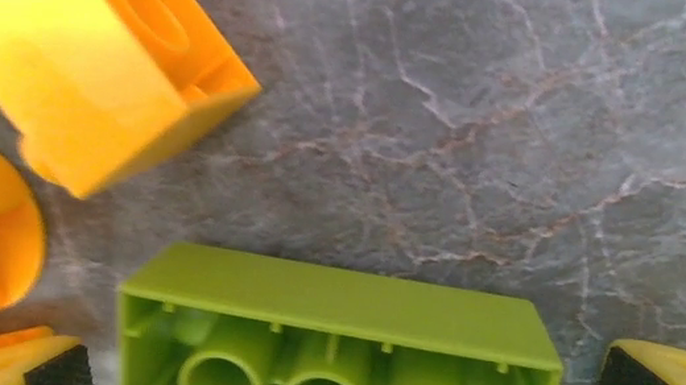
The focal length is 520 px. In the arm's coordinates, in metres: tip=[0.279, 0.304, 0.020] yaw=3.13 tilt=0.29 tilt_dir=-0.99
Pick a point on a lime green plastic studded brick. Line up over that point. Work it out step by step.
Lime green plastic studded brick: pixel (326, 336)
Spot straight below the gripper: (345, 360)
Offset right in the image ~ -0.002 m
Offset up in the image ~ 0.010 m
Image right, in the arm's axes = (cos(yaw), sin(yaw)) = (cos(3.13), sin(3.13)) = (-1.000, 0.012)
Image up, in the arm's axes = (-sin(yaw), cos(yaw)) = (-0.012, -1.000)
Move = offset right * image right + offset up * image up = -0.002 * (-1.000, 0.012) + 0.010 * (-0.012, -1.000) = (0.002, -0.010) m
Target = tip + move = (0.279, 0.304) + (0.002, -0.010) = (0.281, 0.294) m
Distance to move = sqrt(0.002**2 + (-0.010)**2) = 0.010 m
Lined up before the move (within 0.02 m)? 0.010 < 0.02, so yes
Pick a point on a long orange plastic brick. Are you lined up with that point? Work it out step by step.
Long orange plastic brick: pixel (75, 27)
Spot straight below the gripper: (345, 360)
Offset right in the image ~ -0.027 m
Offset up in the image ~ 0.058 m
Image right, in the arm's axes = (cos(yaw), sin(yaw)) = (cos(3.13), sin(3.13)) = (-1.000, 0.012)
Image up, in the arm's axes = (-sin(yaw), cos(yaw)) = (-0.012, -1.000)
Move = offset right * image right + offset up * image up = -0.027 * (-1.000, 0.012) + 0.058 * (-0.012, -1.000) = (0.026, -0.058) m
Target = tip + move = (0.279, 0.304) + (0.026, -0.058) = (0.305, 0.246) m
Distance to move = sqrt(0.026**2 + (-0.058)**2) = 0.064 m
Lined up (within 0.02 m)? 0.064 >= 0.02, so no
